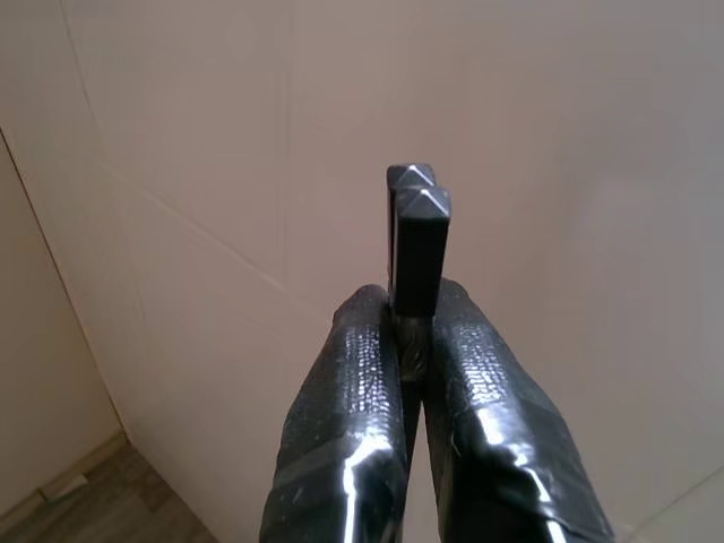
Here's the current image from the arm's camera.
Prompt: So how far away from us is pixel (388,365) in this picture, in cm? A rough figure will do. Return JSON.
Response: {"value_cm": 7}

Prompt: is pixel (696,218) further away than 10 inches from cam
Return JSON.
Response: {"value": false}

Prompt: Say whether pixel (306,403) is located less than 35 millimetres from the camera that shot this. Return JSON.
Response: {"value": false}

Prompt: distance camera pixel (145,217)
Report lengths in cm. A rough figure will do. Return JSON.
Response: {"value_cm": 42}

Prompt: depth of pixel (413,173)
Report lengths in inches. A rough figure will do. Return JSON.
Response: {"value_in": 3}

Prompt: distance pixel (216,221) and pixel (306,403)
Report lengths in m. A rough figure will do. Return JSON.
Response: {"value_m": 0.30}

